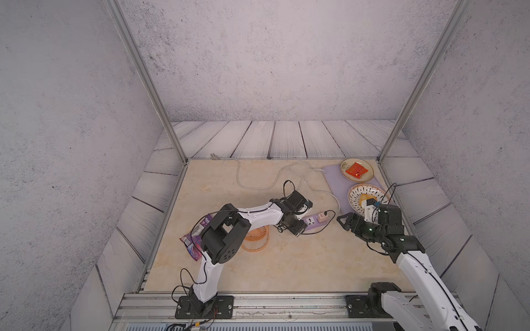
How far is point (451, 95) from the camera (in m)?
0.785
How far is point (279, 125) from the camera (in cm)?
109.6
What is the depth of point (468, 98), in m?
0.717
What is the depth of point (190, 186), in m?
1.116
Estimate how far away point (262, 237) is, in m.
0.876
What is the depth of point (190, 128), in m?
1.116
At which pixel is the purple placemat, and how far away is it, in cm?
(340, 186), 109.3 cm
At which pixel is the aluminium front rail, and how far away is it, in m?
(249, 307), 0.757 m
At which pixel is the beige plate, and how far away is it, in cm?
(366, 176), 112.6 cm
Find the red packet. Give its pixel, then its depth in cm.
(357, 169), 114.3 cm
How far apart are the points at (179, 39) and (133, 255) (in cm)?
86.3
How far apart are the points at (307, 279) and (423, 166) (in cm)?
70.7
